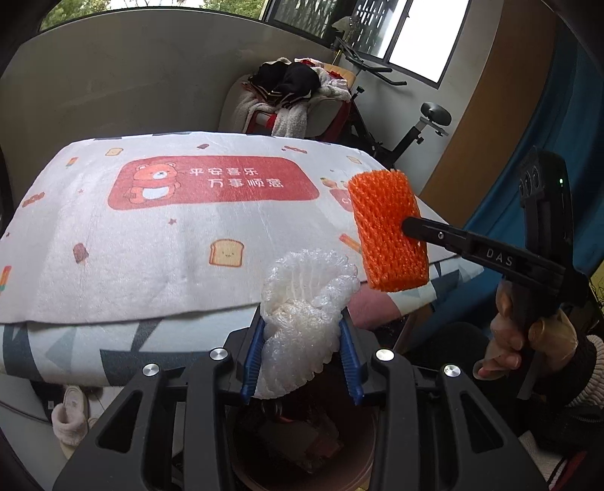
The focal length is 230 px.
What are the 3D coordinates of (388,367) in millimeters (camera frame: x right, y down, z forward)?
(30, 40, 68)

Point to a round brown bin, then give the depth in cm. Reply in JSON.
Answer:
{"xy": [302, 446], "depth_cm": 33.4}

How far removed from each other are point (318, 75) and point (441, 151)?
3.021 ft

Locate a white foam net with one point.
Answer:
[306,321]

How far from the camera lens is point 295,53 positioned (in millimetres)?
1175

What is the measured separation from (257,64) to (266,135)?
562mm

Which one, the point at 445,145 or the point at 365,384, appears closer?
the point at 365,384

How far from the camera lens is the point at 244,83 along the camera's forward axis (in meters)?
1.02

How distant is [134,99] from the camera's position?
711 mm

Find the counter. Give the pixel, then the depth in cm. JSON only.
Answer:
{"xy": [113, 264], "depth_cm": 20.4}

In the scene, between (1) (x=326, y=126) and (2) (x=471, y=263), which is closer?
(2) (x=471, y=263)

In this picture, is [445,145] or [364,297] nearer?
[364,297]

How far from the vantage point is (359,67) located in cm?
109.1

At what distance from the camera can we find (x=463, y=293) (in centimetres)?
71.3

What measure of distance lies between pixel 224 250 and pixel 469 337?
40.4 cm

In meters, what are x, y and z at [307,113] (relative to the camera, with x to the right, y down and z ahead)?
(0.034, -0.650, 0.959)

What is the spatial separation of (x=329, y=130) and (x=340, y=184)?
91.2 cm

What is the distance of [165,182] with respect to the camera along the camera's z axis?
330 millimetres

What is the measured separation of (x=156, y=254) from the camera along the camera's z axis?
9.25 inches

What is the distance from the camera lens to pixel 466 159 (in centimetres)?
80.5
